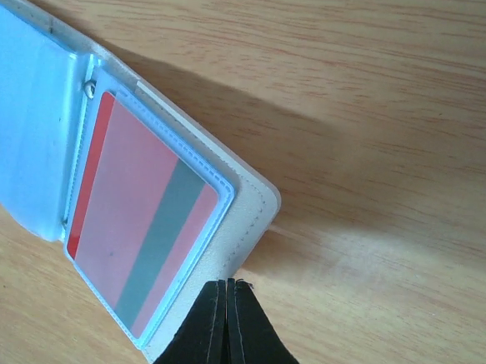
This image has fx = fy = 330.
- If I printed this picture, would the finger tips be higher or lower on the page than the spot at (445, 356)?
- higher
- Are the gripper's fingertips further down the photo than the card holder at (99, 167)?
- yes
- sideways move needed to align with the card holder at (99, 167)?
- 0.045m to the left
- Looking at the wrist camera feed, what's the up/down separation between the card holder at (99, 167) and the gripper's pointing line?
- 0.026m up
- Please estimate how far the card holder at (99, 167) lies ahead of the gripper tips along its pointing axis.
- 0.036m
